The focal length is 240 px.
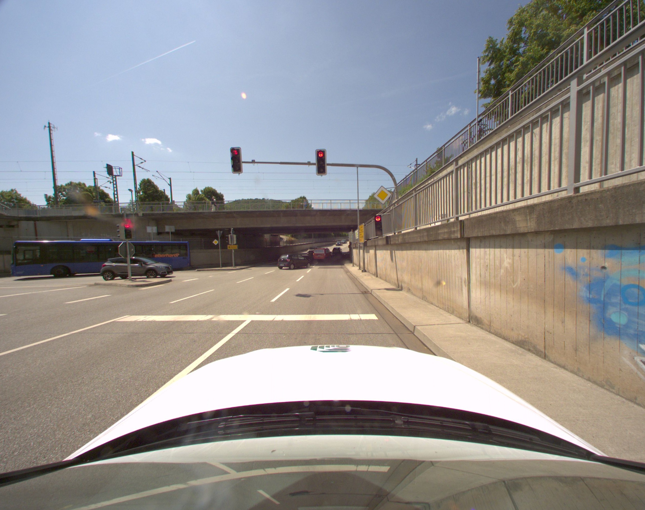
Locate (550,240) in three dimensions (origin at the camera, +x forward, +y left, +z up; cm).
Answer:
(287, -265, 15)

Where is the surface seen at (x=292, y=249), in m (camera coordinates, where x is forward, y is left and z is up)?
(57.83, 8.39, 0.91)

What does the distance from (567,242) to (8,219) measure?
4019cm

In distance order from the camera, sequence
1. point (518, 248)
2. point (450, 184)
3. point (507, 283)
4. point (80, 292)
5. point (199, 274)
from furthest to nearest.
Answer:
point (199, 274) > point (80, 292) > point (450, 184) > point (507, 283) > point (518, 248)

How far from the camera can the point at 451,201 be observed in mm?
5196

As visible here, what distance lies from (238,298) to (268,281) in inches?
195

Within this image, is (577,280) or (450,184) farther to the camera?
(450,184)

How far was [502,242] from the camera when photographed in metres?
3.65

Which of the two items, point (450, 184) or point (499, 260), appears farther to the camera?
point (450, 184)

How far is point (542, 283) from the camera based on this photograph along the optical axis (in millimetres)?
2994

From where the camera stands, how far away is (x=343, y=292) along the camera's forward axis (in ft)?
31.6

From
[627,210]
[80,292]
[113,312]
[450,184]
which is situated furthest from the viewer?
[80,292]

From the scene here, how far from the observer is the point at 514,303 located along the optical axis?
3.45 m

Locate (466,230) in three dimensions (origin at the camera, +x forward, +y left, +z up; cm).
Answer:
(439, -254, 41)

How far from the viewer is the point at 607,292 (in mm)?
2300

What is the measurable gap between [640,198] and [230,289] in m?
11.3

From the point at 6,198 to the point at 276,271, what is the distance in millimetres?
73905

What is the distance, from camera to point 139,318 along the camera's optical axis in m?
5.82

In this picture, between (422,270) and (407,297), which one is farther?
(407,297)

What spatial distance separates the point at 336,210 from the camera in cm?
2943

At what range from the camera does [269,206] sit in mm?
28283

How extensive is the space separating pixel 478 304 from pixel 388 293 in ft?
12.7

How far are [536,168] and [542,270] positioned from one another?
1.29 m
